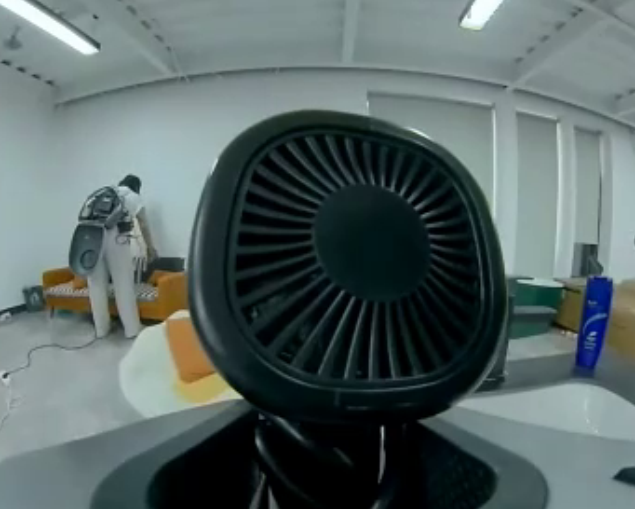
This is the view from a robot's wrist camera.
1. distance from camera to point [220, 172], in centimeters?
7.6
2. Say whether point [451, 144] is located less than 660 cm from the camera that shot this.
Yes
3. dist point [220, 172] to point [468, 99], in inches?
150.9
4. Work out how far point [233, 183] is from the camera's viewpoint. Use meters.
0.075
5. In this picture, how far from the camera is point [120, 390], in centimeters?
148.6
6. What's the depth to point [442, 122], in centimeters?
301.8
